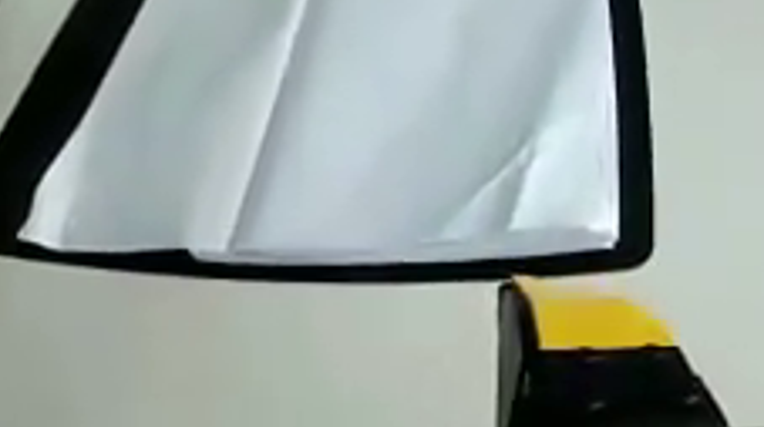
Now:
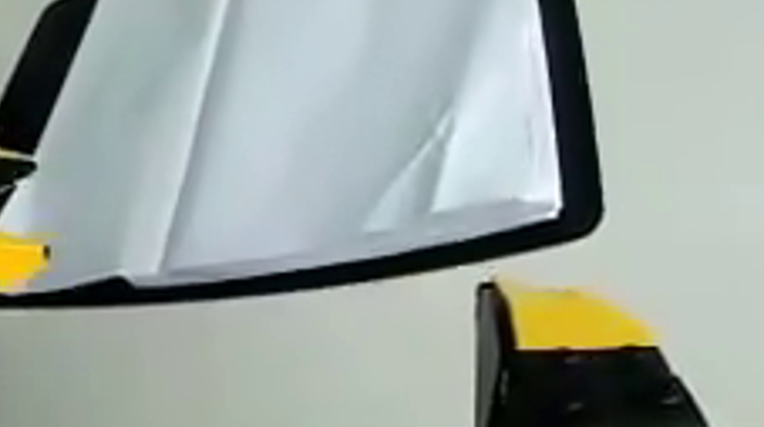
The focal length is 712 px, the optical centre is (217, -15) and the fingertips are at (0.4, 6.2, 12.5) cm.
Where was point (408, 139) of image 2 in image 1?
[489, 161]
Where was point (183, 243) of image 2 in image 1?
[253, 227]
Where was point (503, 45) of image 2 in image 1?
[583, 86]
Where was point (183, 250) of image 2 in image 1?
[253, 233]
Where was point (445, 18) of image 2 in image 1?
[530, 53]
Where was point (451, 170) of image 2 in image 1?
[530, 195]
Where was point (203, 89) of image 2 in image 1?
[279, 80]
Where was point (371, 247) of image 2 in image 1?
[440, 252]
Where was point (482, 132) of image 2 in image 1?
[561, 164]
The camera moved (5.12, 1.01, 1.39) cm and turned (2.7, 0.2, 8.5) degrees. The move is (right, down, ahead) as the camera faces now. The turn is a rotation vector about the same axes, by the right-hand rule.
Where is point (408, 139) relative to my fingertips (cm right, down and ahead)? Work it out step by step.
Match in image 1: (489, 161)
Lens distortion: too large to triangulate
Depth ≈ 26.7 cm
Right of the camera ≈ 7.5 cm
Down from the camera ≈ 6.0 cm
Offset = (right, down, depth) − fingertips = (7.5, 6.0, 26.7) − (0.4, 6.2, 12.5) = (7.1, -0.2, 14.2) cm
If I closed now, would that point be between the fingertips? no
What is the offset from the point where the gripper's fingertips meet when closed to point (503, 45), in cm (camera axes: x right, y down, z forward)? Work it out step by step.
Match in image 1: (583, 86)
Lens distortion: too large to triangulate
Depth ≈ 26.4 cm
Right of the camera ≈ 11.3 cm
Down from the camera ≈ 2.4 cm
Offset = (right, down, depth) − fingertips = (11.3, 2.4, 26.4) − (0.4, 6.2, 12.5) = (10.9, -3.8, 13.9) cm
If I closed now, would that point be between the fingertips? no
